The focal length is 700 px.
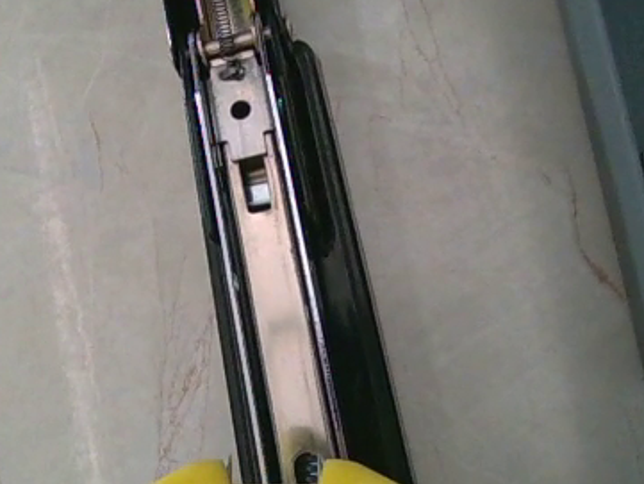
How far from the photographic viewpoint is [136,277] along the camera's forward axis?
163 millimetres

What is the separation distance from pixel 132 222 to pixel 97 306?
0.022 metres

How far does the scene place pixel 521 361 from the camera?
15.0cm

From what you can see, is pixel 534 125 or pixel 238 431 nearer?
pixel 238 431

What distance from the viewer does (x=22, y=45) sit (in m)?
0.177

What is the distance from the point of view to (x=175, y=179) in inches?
6.53

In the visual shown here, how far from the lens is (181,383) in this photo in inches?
6.24

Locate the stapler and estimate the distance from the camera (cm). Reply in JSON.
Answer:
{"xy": [266, 224], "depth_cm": 13.4}

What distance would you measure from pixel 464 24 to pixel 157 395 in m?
0.110

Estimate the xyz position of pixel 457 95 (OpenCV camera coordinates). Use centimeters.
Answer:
(3.0, -3.3, 16.0)

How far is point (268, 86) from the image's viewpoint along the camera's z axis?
138 millimetres

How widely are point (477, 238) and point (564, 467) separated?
50 mm

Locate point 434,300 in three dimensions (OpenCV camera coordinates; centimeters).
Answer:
(2.4, 1.3, 15.4)

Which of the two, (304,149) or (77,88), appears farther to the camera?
(77,88)

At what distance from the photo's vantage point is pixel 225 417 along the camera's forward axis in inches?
6.15

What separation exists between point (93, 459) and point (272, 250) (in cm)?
7.0

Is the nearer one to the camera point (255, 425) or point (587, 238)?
point (255, 425)

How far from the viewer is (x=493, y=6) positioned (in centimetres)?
16.2
